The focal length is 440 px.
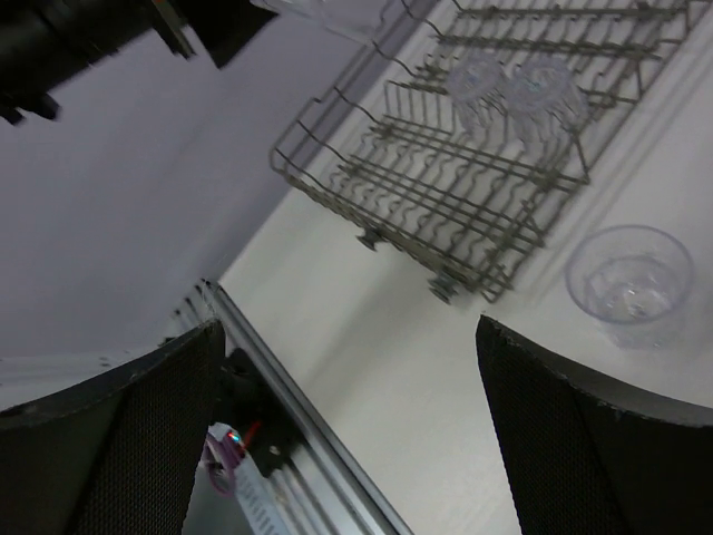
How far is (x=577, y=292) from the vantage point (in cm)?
40.8

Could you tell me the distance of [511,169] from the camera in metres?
0.529

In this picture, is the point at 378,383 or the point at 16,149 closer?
the point at 378,383

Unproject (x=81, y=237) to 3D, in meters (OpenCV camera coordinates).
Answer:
(-0.421, -0.047, 0.667)

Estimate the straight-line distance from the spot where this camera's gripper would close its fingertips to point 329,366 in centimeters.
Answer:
41.8

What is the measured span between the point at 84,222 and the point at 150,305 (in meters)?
0.192

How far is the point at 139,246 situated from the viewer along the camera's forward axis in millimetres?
724

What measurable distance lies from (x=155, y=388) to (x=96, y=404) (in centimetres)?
1.7

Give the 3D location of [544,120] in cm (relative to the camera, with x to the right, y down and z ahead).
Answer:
(20.0, -15.5, 45.5)

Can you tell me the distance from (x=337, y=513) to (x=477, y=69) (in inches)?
20.46

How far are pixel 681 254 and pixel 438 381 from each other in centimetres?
25.2

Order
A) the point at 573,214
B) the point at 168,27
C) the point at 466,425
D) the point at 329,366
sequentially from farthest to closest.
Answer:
the point at 329,366 → the point at 573,214 → the point at 466,425 → the point at 168,27

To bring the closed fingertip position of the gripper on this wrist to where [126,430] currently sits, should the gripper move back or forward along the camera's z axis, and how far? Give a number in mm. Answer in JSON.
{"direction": "back", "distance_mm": 64}

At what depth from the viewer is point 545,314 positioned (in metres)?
0.431

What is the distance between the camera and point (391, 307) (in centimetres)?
54.0

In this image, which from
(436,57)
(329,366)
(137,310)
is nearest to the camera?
(329,366)

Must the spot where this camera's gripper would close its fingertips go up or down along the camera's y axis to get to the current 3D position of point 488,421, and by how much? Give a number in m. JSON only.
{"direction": "down", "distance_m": 0.126}

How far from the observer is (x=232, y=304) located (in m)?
0.725

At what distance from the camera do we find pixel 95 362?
0.768m

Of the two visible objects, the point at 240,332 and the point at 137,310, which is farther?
the point at 137,310

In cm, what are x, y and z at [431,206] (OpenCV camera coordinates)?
(10.1, -8.1, 57.2)

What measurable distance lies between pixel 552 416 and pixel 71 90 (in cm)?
69.6

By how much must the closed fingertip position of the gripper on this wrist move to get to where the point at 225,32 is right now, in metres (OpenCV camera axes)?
(-0.096, -0.199, 0.178)

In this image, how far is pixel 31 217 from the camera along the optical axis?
0.616 m

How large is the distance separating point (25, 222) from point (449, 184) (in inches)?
23.54

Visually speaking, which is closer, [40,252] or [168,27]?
[168,27]

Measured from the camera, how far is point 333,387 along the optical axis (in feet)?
1.756
